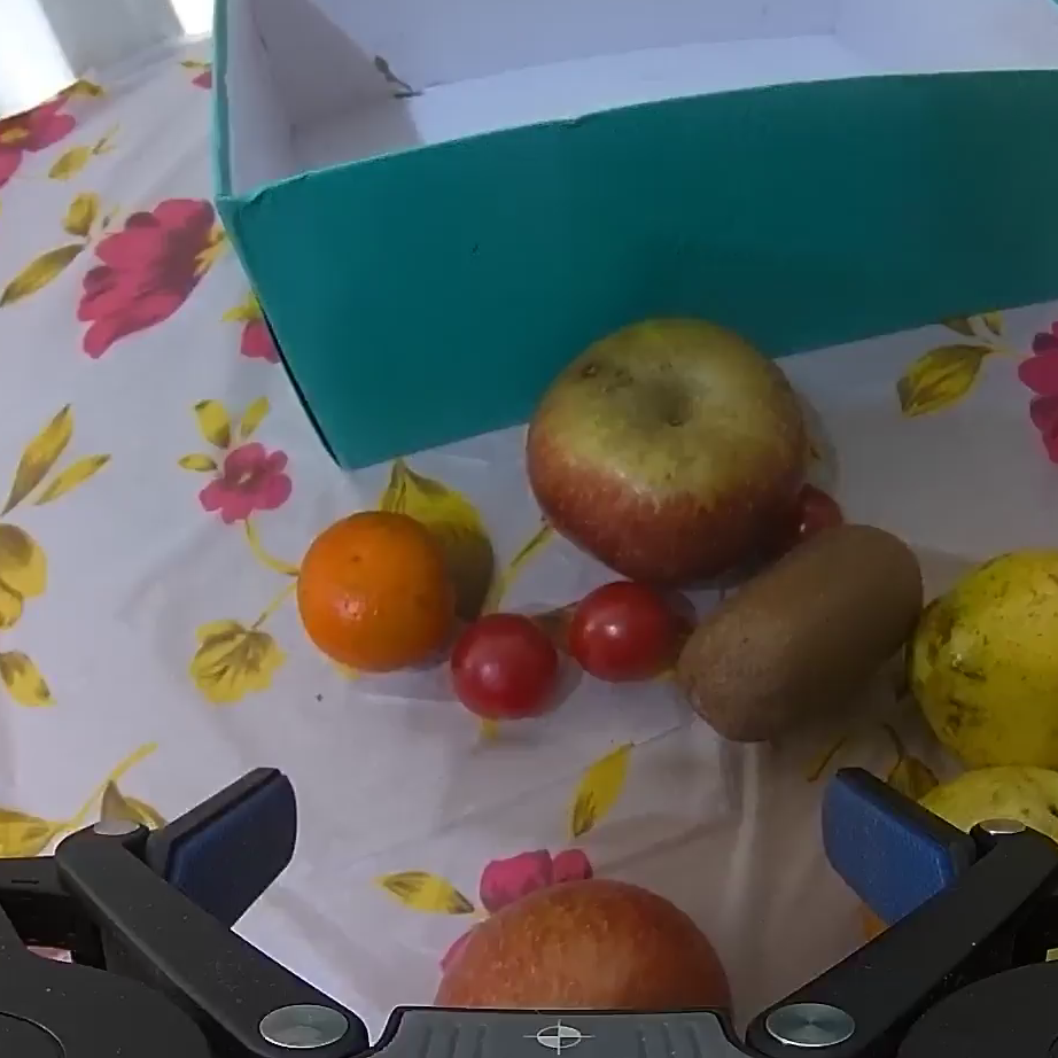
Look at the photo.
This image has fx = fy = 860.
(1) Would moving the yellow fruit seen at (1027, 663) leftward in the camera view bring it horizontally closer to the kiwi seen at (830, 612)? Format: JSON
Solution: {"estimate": "yes"}
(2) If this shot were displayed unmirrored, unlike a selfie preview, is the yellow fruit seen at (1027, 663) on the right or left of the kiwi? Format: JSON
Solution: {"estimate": "right"}
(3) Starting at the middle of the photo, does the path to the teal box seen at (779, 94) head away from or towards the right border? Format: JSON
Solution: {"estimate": "towards"}
